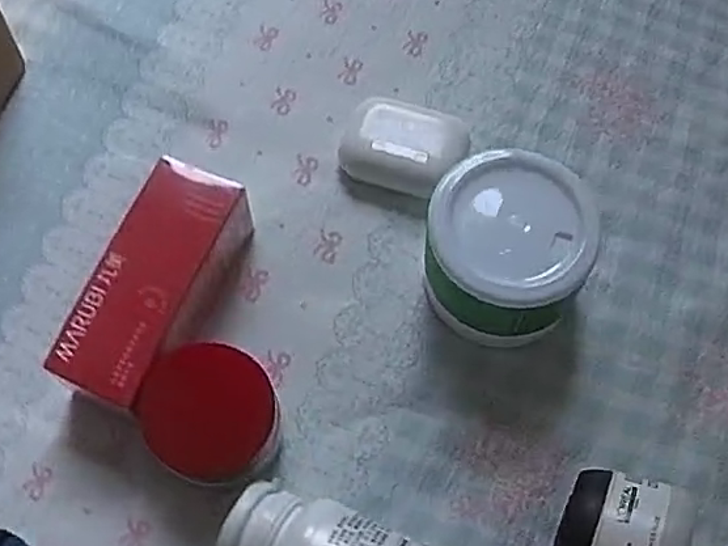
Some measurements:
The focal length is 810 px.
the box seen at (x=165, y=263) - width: 5 cm
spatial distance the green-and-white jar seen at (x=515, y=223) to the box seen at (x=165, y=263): 14 cm
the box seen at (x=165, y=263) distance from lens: 31 cm
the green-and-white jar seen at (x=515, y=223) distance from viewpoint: 31 cm
